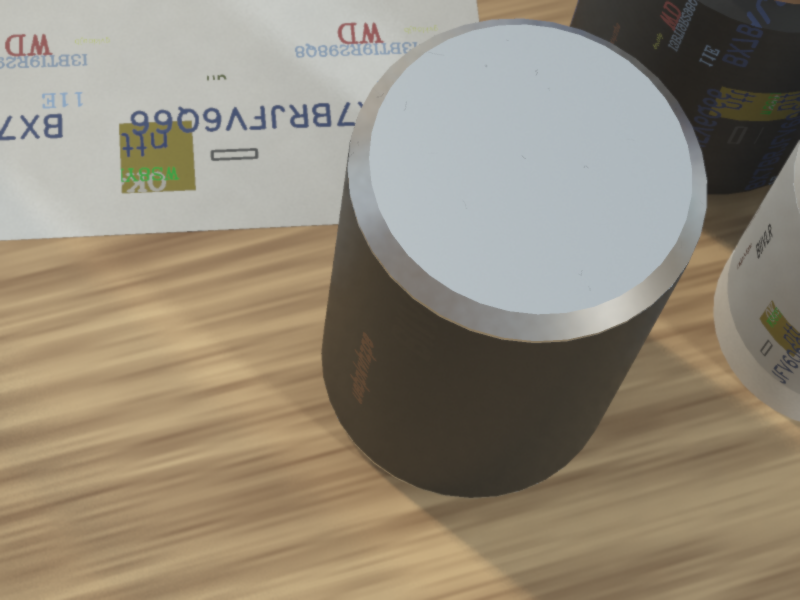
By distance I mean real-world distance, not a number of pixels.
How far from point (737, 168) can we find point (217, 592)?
0.17 meters

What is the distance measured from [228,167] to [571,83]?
135 mm

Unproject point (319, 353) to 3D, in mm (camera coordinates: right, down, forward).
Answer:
(-21, 14, 473)

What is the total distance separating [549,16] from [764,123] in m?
0.09

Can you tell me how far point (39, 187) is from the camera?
48.4cm

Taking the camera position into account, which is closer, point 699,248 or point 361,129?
point 361,129

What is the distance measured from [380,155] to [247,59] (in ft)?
0.47

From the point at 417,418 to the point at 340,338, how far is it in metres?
0.03

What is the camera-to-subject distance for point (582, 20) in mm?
481

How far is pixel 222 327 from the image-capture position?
47.3 centimetres

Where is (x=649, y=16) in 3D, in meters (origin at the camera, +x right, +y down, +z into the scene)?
(0.059, -0.067, 0.440)

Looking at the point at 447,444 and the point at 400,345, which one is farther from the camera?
the point at 447,444

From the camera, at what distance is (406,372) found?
1.306 feet

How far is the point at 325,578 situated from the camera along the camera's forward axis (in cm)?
44.9

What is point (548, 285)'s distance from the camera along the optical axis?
14.34 inches

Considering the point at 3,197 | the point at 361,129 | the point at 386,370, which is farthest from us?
the point at 3,197

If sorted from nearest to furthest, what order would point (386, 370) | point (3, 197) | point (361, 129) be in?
point (361, 129)
point (386, 370)
point (3, 197)

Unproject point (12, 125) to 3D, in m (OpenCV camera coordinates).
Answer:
(-0.102, -0.046, 0.491)

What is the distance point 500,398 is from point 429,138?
0.06 metres

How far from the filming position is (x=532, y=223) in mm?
369

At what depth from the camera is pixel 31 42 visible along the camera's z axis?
501 millimetres

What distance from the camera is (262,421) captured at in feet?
1.52
